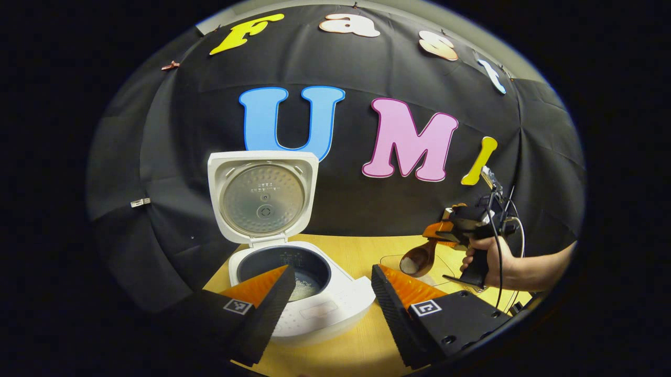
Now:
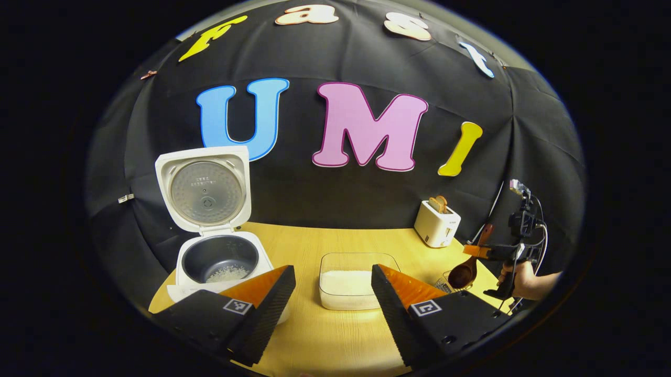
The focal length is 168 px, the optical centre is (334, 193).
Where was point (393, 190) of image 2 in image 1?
[426, 199]
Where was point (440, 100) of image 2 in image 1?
[466, 117]
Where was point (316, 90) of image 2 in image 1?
[370, 104]
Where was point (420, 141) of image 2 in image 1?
[451, 155]
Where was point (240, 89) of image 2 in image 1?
[293, 93]
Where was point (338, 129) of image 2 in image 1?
[388, 142]
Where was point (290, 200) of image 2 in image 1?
[333, 209]
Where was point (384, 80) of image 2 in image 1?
[424, 98]
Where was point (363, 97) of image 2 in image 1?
[409, 113]
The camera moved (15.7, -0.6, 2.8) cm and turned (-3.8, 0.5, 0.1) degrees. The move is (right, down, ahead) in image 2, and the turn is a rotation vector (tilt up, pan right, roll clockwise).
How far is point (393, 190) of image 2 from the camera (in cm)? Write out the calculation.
In image 1: (426, 199)
Lens distortion: too large to triangulate
Depth by eye ≈ 61.5 cm
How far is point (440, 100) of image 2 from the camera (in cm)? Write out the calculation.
In image 1: (466, 117)
Lens distortion: too large to triangulate
Depth by eye ≈ 41.1 cm
